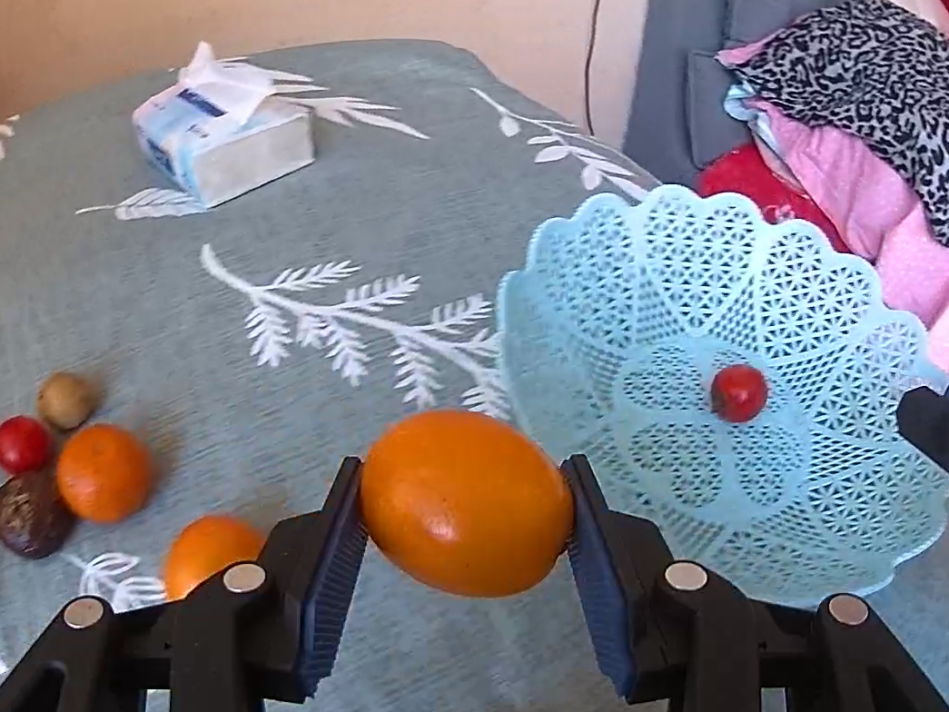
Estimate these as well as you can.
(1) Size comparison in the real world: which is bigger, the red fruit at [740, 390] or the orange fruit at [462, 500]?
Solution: The orange fruit.
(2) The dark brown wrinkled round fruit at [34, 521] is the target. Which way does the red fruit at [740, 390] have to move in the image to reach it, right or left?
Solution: Left.
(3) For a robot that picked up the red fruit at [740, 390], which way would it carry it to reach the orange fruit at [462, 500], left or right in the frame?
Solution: Left.
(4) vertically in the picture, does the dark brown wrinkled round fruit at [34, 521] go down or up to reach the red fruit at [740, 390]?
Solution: Up.
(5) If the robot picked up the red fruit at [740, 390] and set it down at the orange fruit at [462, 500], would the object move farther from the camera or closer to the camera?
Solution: Closer.
